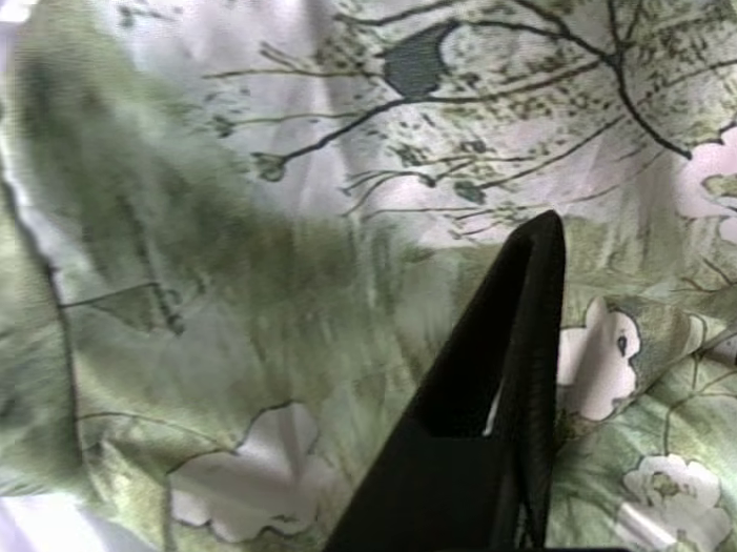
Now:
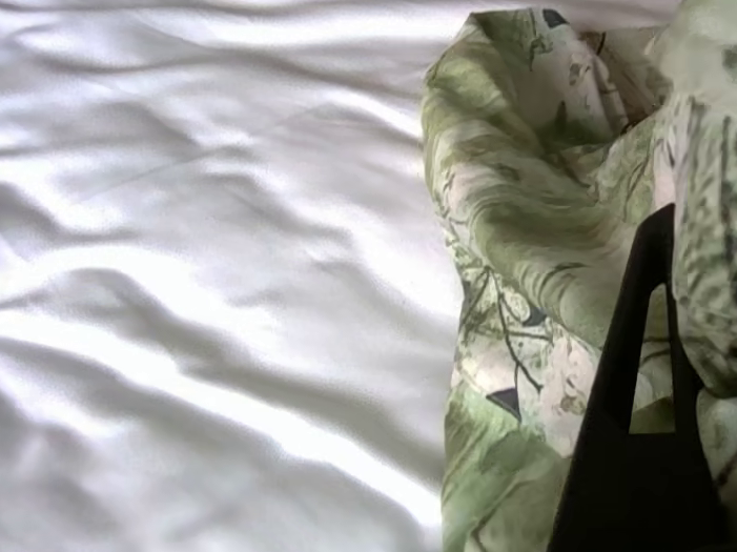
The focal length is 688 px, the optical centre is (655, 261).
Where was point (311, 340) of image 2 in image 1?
hidden
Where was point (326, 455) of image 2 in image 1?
hidden
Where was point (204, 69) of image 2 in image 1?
out of view
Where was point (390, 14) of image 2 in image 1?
out of view
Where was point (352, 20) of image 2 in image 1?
out of view
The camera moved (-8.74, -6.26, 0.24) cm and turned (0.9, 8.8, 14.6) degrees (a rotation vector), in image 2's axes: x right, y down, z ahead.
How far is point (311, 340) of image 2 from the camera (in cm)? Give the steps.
In image 1: hidden, so can't triangulate
Depth by eye: about 28.1 cm
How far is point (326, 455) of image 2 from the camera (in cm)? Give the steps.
In image 1: hidden, so can't triangulate
Depth by eye: about 26.1 cm
